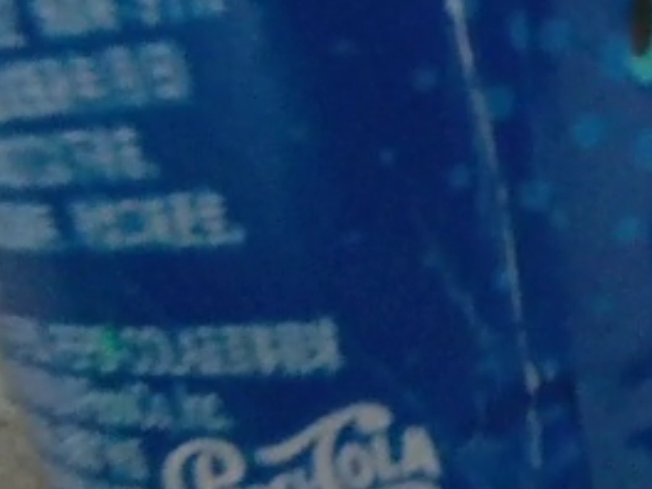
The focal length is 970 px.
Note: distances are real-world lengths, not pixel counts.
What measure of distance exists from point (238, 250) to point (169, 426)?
0.044 feet

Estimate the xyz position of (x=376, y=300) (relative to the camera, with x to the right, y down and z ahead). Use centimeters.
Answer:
(0.3, 0.3, 5.8)

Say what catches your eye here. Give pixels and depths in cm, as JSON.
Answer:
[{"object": "blue-label bottle", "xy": [495, 218], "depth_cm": 5.7}]

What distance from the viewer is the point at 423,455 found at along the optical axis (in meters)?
0.06

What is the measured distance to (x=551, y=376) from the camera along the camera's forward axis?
59 mm

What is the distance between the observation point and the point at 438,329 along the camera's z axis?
5.8cm

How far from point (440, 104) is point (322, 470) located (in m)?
0.02

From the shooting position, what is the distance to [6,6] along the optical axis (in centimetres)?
6.2

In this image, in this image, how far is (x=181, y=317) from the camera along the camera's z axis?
61 mm

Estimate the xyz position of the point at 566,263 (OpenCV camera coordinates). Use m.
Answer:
(0.015, 0.001, 0.058)

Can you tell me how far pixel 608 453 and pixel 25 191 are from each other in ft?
0.13

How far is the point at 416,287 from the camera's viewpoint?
58mm

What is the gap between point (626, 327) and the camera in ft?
0.20

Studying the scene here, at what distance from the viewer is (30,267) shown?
0.07 meters

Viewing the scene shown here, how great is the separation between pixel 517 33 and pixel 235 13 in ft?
0.05
